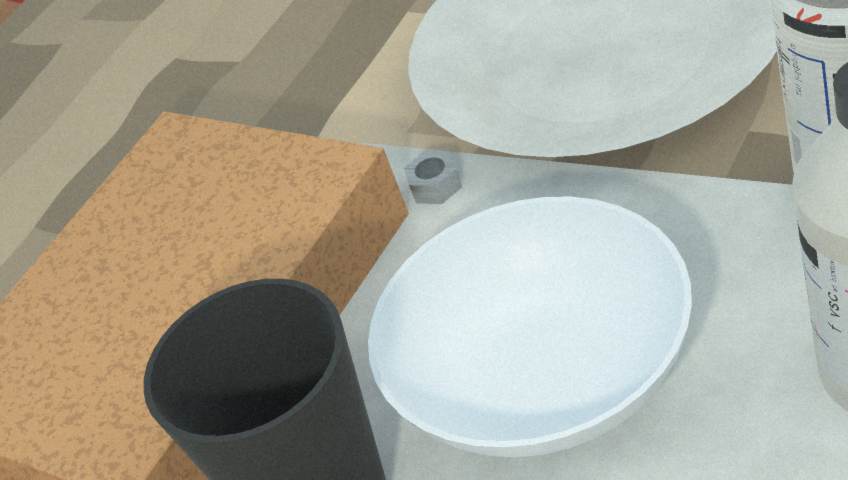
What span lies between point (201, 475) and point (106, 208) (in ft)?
0.567

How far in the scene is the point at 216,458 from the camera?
1.826ft

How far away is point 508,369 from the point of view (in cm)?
66.7

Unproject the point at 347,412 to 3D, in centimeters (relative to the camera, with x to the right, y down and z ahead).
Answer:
(-3.0, 6.7, 57.5)

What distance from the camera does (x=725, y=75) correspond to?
2.475 feet

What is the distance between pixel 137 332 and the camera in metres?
0.685

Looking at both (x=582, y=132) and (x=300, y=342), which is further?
(x=582, y=132)

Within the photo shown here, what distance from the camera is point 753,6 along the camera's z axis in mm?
787

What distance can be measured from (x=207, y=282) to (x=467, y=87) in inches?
7.88

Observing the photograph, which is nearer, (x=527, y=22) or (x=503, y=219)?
(x=503, y=219)

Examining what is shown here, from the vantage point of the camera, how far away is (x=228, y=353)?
0.616 meters

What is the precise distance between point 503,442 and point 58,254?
27.4cm

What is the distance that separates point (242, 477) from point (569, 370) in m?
0.166

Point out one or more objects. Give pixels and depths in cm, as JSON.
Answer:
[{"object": "nut", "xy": [425, 180], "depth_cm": 75.9}]

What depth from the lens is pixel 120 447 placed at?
2.088ft

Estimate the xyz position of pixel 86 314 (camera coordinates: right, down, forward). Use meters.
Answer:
(-0.162, 0.036, 0.704)

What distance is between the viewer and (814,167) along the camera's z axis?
0.540 metres

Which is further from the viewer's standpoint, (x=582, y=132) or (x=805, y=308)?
(x=582, y=132)
